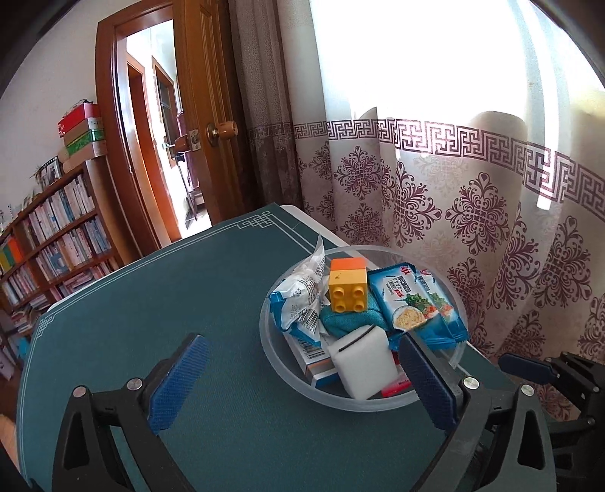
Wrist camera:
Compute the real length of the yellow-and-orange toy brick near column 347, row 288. 48mm
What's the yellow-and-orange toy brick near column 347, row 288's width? 31mm
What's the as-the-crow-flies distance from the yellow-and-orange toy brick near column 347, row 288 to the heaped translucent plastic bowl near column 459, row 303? 145mm
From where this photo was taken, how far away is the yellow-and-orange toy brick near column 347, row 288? 186mm
